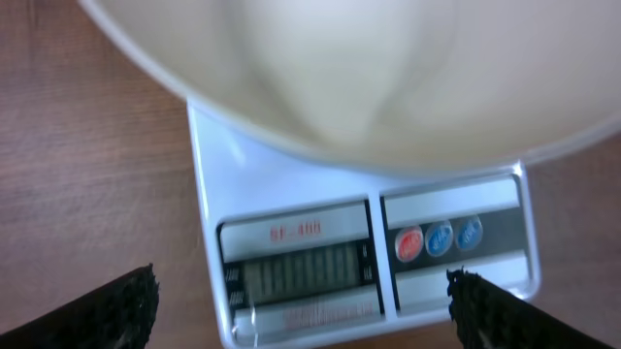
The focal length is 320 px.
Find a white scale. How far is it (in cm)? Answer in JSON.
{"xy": [335, 241], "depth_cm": 13.9}
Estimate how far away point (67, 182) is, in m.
0.15
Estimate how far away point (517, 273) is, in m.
0.15
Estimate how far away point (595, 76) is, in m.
0.08
